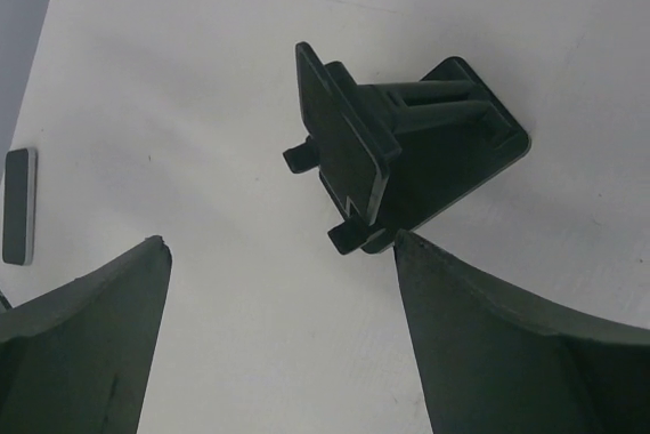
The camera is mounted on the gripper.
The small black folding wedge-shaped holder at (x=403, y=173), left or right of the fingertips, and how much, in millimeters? 71 millimeters right
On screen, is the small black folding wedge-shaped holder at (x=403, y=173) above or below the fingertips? above
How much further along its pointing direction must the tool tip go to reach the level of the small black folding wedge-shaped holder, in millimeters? 96 millimeters
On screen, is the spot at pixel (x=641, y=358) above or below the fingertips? below
